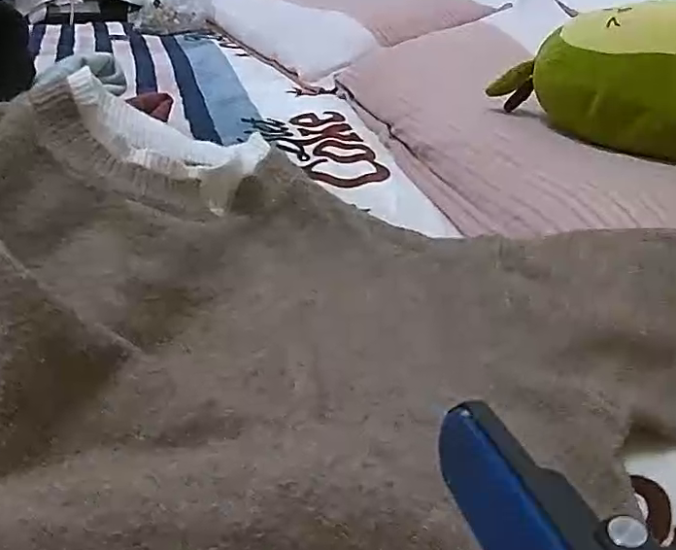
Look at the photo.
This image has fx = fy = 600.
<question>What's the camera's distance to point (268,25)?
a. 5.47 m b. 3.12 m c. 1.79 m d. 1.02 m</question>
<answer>d.</answer>
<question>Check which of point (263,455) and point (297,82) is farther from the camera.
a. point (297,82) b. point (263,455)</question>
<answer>a.</answer>
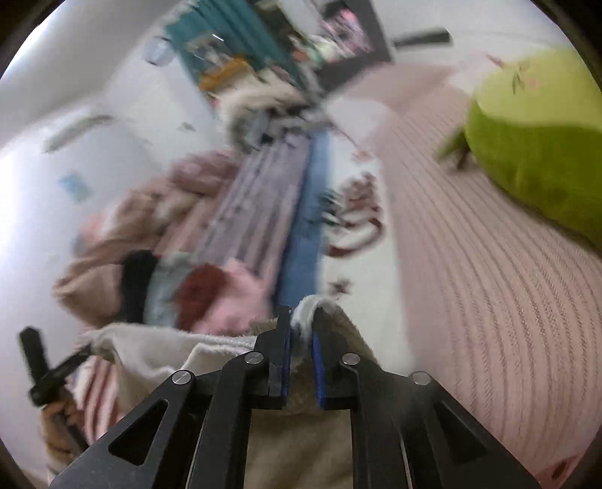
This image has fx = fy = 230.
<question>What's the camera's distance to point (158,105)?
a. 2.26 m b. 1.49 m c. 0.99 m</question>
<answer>a.</answer>
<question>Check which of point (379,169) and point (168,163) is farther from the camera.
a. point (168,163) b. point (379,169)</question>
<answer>a.</answer>
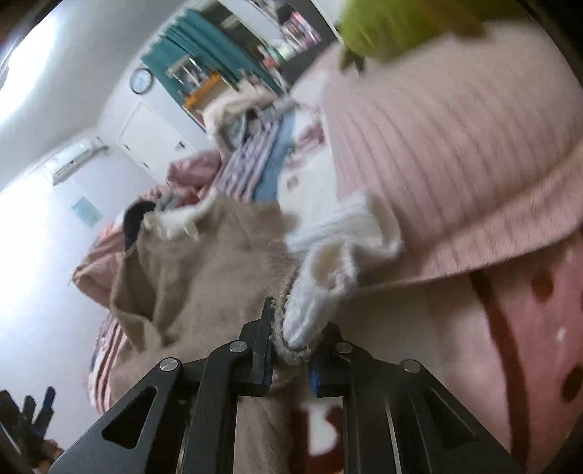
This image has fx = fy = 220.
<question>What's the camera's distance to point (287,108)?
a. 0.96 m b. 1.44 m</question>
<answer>a.</answer>
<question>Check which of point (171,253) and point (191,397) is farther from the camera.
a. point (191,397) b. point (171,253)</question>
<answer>b.</answer>
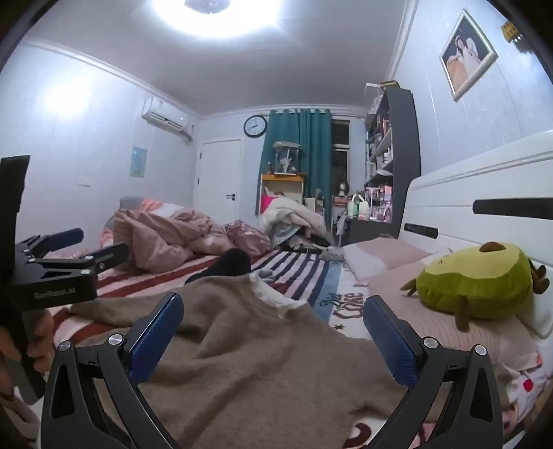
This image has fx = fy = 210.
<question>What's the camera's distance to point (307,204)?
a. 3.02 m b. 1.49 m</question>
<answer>a.</answer>
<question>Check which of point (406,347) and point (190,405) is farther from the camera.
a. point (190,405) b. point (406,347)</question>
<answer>a.</answer>
